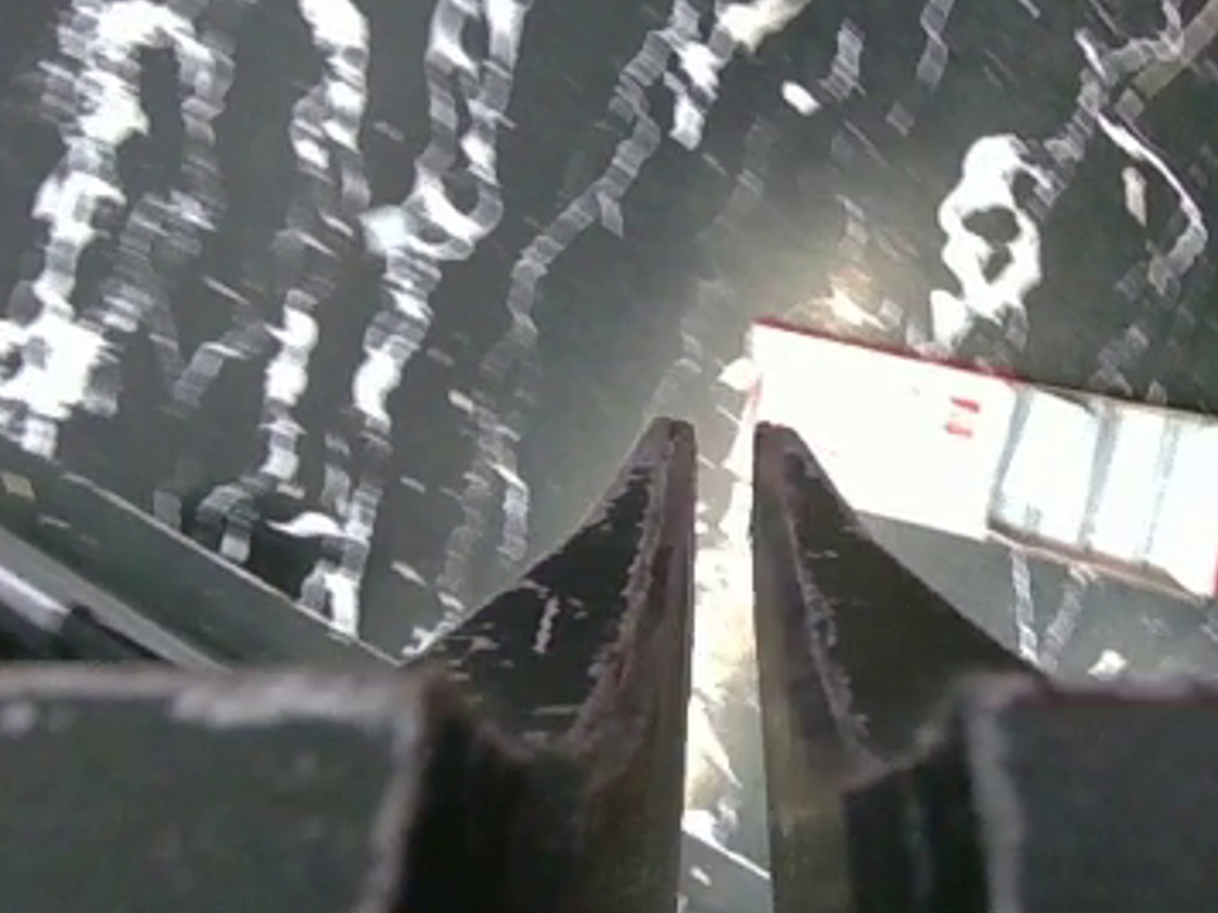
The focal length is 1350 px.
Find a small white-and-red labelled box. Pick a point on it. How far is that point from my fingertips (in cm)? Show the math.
Where the fingertips would meet: at (726, 466), depth ≈ 14.9 cm
Small white-and-red labelled box: at (1106, 483), depth ≈ 31.9 cm
Ahead = object depth - fingertip depth = 31.9 - 14.9 = 17.0 cm
Right of the fingertips ≈ 8.8 cm
Down from the fingertips ≈ 2.6 cm
Straight-line distance = sqrt(ahead^2 + right^2 + down^2) = sqrt(17.0^2 + 8.8^2 + 2.6^2) = 19.3 cm
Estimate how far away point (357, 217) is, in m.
0.408
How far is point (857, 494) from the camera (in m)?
0.119
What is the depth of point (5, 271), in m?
0.461
